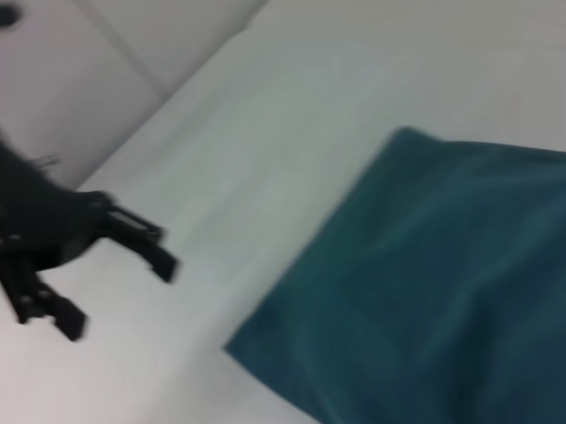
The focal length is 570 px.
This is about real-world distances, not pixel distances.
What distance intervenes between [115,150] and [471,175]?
0.579m

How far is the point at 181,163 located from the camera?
2.301 feet

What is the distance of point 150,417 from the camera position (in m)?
0.440

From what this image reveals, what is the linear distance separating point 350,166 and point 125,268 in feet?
0.873

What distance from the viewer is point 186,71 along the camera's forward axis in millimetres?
866

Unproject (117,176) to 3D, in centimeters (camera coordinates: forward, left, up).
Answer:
(78.2, 22.5, 4.9)

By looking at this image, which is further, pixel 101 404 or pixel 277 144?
pixel 277 144

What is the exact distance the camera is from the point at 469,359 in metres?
0.331

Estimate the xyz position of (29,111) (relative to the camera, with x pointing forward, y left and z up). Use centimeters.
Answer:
(77.1, 33.7, 13.3)

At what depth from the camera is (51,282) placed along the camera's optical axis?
2.210 ft

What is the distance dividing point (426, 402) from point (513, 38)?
1.119 feet

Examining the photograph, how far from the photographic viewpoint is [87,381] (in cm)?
51.3

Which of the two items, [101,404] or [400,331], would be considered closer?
[400,331]

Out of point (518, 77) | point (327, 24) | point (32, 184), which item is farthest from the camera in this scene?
point (327, 24)

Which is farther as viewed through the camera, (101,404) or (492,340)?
(101,404)

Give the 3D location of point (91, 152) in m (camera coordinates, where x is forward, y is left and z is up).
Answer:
(0.832, 0.276, 0.086)

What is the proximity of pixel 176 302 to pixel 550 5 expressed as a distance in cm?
42.6

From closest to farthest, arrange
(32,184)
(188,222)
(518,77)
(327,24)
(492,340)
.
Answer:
(492,340), (32,184), (518,77), (188,222), (327,24)

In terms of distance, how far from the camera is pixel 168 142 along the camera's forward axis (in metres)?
0.764

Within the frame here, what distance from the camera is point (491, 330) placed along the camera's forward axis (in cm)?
33.5

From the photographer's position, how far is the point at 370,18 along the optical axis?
2.247 feet

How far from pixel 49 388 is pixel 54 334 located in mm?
73

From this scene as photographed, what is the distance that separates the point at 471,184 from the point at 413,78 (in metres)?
0.172
